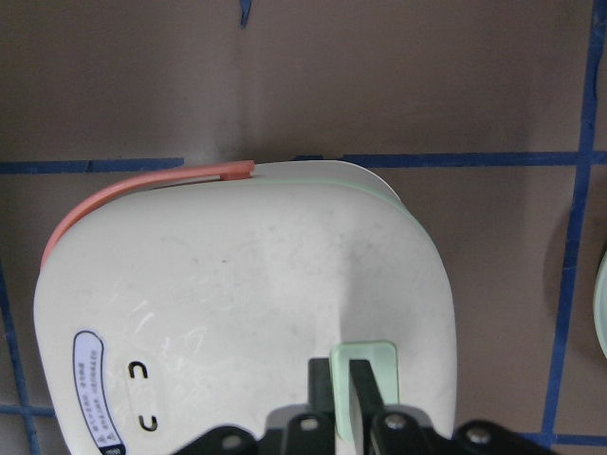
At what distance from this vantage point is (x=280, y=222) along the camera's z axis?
0.17 m

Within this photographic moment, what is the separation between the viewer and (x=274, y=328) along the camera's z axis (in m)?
0.17

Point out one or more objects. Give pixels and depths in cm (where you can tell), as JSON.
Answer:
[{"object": "rice cooker", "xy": [237, 313], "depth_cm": 17.2}, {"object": "pale green button", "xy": [377, 365]}]

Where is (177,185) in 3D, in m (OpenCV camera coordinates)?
(-0.060, -0.018, 0.201)

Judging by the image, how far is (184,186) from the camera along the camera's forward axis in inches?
7.51

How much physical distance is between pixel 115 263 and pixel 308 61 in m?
0.21

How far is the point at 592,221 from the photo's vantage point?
1.068 ft

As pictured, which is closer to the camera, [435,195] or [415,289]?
[415,289]

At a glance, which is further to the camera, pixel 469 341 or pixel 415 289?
pixel 469 341

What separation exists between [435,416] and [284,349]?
69 mm

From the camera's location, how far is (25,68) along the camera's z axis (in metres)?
0.34

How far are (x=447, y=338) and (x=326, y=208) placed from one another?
0.07 m

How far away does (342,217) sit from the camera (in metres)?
0.17

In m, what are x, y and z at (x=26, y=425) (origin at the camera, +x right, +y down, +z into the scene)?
(-0.279, 0.198, 0.429)

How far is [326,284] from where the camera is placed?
0.17 m

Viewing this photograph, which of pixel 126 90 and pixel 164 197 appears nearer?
pixel 164 197

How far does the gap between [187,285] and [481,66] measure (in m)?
0.26

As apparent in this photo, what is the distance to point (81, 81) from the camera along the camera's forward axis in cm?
34.2
